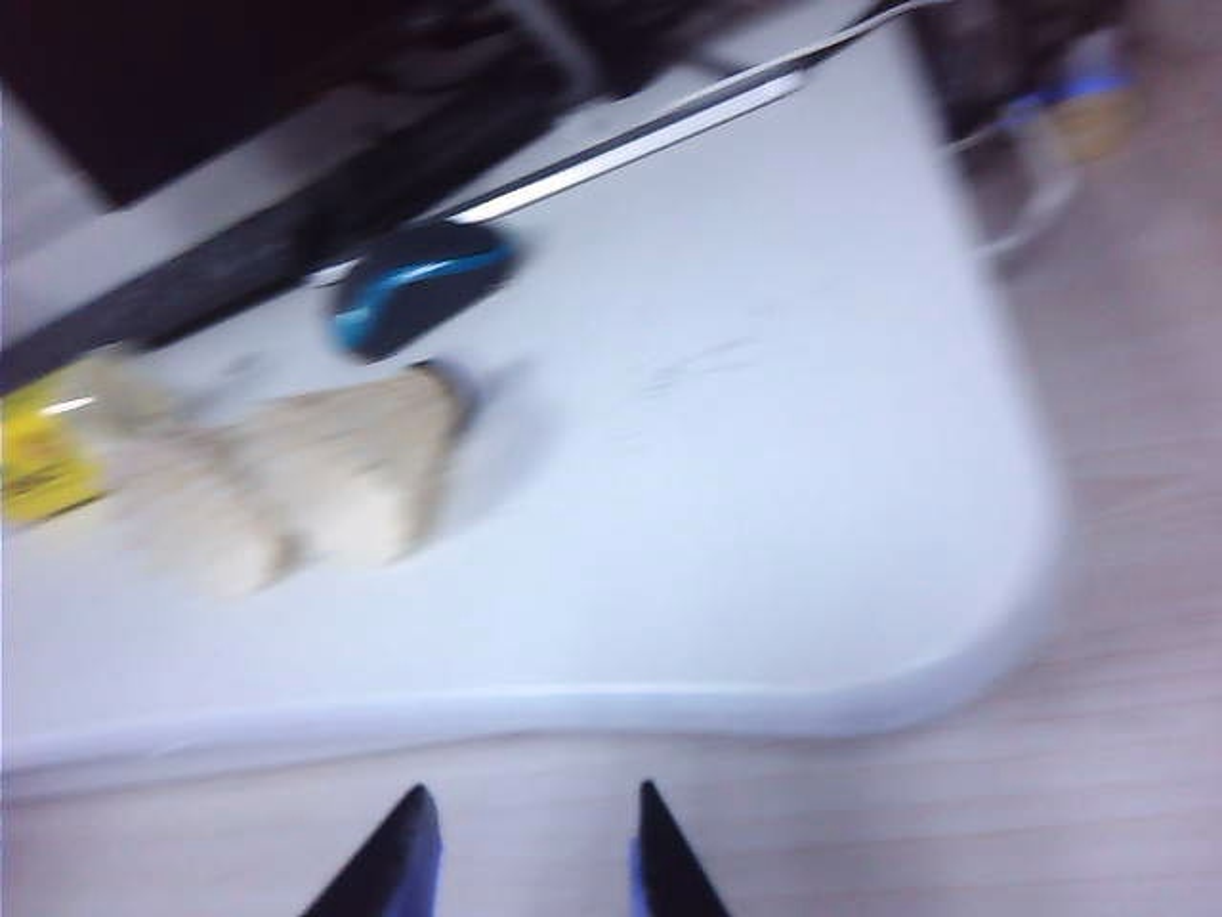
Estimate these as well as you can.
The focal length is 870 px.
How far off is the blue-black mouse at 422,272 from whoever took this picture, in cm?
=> It's roughly 38.3 cm from the lens.
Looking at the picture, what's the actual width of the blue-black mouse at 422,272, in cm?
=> It's about 4.8 cm across.
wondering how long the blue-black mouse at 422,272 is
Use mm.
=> It comes to about 85 mm.
